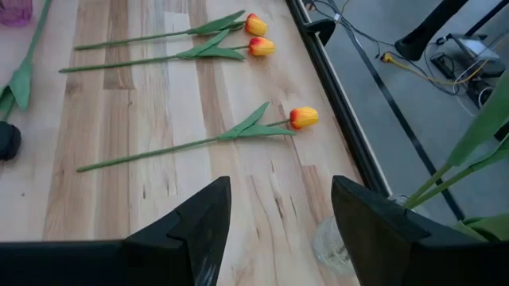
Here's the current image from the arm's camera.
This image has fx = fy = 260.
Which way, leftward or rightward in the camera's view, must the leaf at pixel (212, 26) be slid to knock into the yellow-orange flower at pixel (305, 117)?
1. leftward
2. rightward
2. rightward
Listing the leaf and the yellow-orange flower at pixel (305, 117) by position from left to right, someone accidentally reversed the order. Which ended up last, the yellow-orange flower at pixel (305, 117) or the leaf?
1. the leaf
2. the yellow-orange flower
1. the leaf
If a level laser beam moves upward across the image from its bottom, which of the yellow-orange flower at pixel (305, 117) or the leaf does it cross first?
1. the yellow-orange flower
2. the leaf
1. the yellow-orange flower
